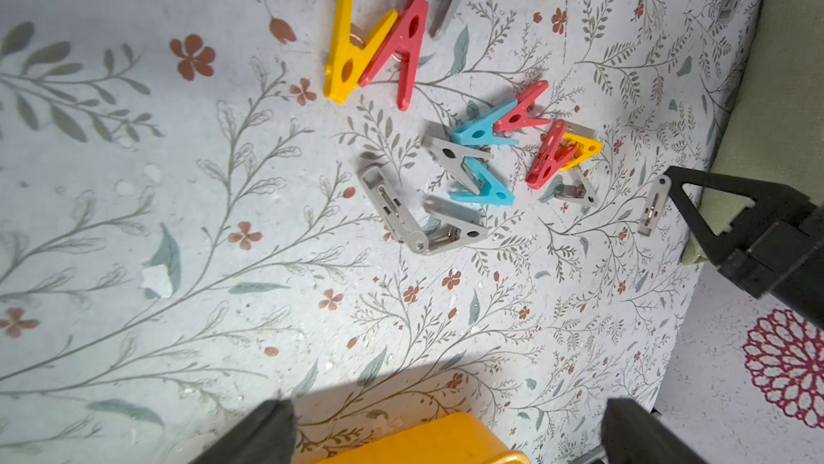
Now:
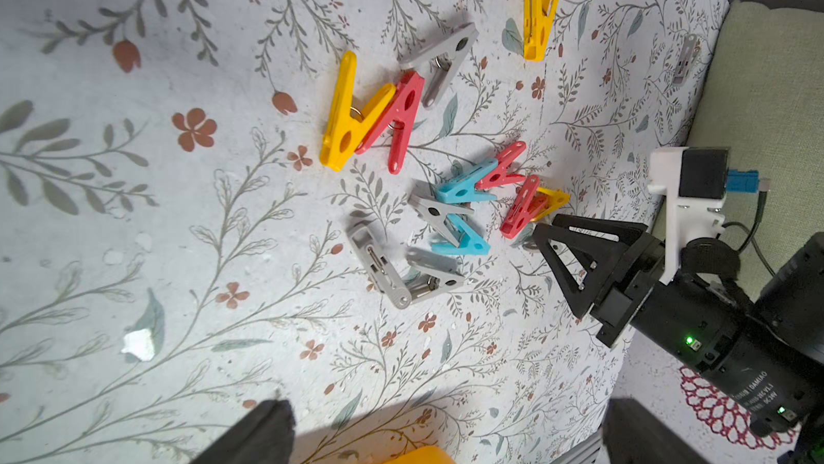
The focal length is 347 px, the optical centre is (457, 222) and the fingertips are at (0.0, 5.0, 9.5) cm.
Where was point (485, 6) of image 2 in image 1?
out of view
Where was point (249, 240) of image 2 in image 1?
[257, 178]
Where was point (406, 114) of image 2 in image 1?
[411, 43]
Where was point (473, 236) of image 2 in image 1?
[494, 184]
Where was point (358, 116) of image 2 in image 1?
[359, 43]
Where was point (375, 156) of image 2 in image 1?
[382, 92]
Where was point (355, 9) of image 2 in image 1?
out of view
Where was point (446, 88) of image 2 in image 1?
[454, 17]
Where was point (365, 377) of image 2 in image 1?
[389, 333]
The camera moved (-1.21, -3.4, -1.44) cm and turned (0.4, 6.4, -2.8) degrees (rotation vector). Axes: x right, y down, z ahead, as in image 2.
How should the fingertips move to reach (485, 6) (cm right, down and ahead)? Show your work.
Match in image 1: out of view, so can't triangulate
Depth ~ 22.9 cm
Right of the camera ~ 1.9 cm
Down from the camera ~ -13.4 cm
Offset = (right, down, depth) - fingertips = (1.9, -13.4, 22.9) - (0.0, 5.0, 9.5) = (1.9, -18.4, 13.4) cm
Between the fingers? no
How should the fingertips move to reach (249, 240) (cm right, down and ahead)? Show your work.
Match in image 1: (257, 178)
Lens distortion: small
With the camera's turn undone = (257, 178) rotated by (-0.4, -6.4, 2.8) degrees = (204, 166)
Parallax in y = 166 - 240 = -74 px
Pixels from centre = 166 - 222 = -56 px
Depth = (focal length * move down - pixels from centre * move ahead) / parallax = (347 * (-3.4) - (-56) * (-1.44)) / (-74) = (-1179.8 - 80.64) / (-74) = -1260.44 / (-74) = 17.0 cm
Right of the camera = (x - centre x) * depth / focal length = (249 - 457) * 17.0 / 347 = -10.2 cm
Down from the camera = (y - centre y) * depth / focal length = (240 - 222) * 17.0 / 347 = 0.9 cm
Offset = (right, down, depth) - fingertips = (-10.2, 0.9, 17.0) - (0.0, 5.0, 9.5) = (-10.2, -4.1, 7.5) cm
Between the fingers? no
